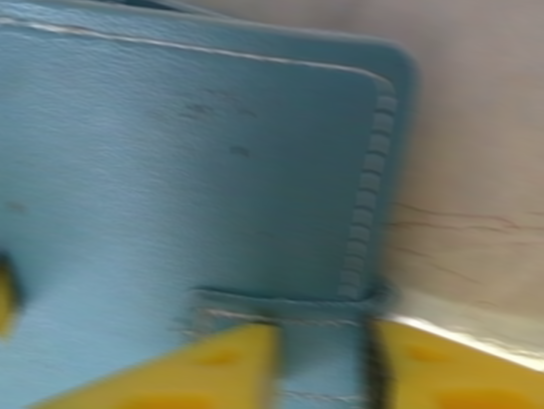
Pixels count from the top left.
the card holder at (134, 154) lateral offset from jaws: left 1 in
